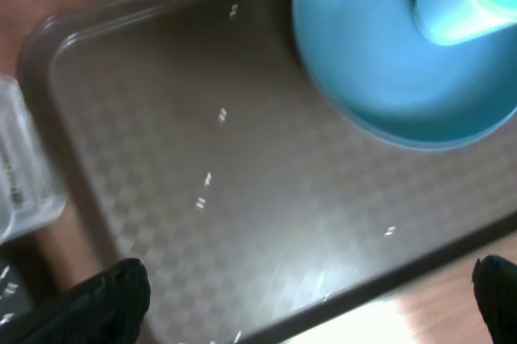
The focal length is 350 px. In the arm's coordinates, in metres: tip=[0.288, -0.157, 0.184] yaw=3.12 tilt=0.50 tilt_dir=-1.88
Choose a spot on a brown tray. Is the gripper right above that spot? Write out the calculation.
Brown tray: pixel (281, 217)
Where the gripper would land: (271, 199)
Error right in the picture ≈ 0.008 m
Error up in the picture ≈ -0.015 m
Picture right, in the arm's axes = (cos(yaw), sin(yaw)) = (cos(3.12), sin(3.12)) = (-1.000, 0.022)
Picture up, in the arm's axes = (-sin(yaw), cos(yaw)) = (-0.022, -1.000)
Move = error right × picture right + error up × picture up = 0.008 × (-1.000, 0.022) + (-0.015) × (-0.022, -1.000) = (-0.008, 0.015) m
Goal = tip + move = (0.288, -0.157) + (-0.008, 0.015) = (0.280, -0.142) m
Distance to move = √((-0.008)² + 0.015²) = 0.017 m
Lined up (within 0.02 m)? 0.017 < 0.02, so yes
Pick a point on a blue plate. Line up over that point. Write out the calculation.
Blue plate: pixel (430, 95)
Where the gripper would land: (271, 199)
Error right in the picture ≈ 0.138 m
Error up in the picture ≈ 0.091 m
Picture right, in the arm's axes = (cos(yaw), sin(yaw)) = (cos(3.12), sin(3.12)) = (-1.000, 0.022)
Picture up, in the arm's axes = (-sin(yaw), cos(yaw)) = (-0.022, -1.000)
Move = error right × picture right + error up × picture up = 0.138 × (-1.000, 0.022) + 0.091 × (-0.022, -1.000) = (-0.140, -0.088) m
Goal = tip + move = (0.288, -0.157) + (-0.140, -0.088) = (0.148, -0.245) m
Distance to move = √((-0.140)² + (-0.088)²) = 0.165 m
Lined up already (within 0.02 m)? 0.165 ≥ 0.02, so no
